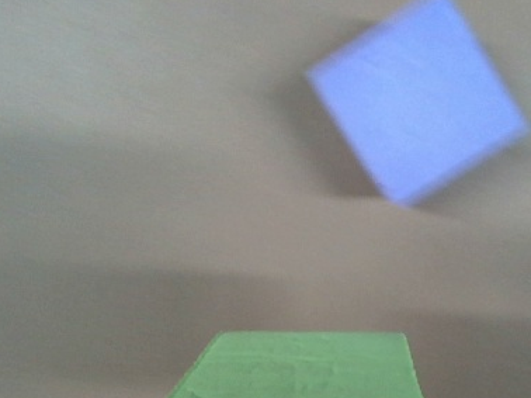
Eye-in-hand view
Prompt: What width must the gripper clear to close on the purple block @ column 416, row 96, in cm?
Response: 6.0 cm

